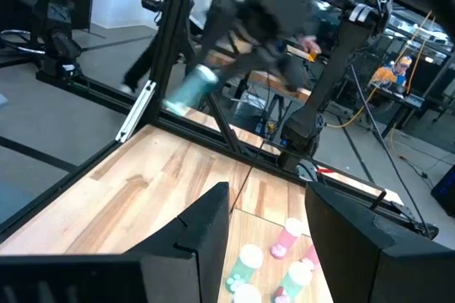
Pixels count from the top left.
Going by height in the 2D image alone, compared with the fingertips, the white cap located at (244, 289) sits lower.
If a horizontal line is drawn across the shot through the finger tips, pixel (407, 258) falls below it.
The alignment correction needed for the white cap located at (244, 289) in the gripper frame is 1.4 cm to the left and 16.5 cm down.
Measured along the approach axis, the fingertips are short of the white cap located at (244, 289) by 10.4 cm.
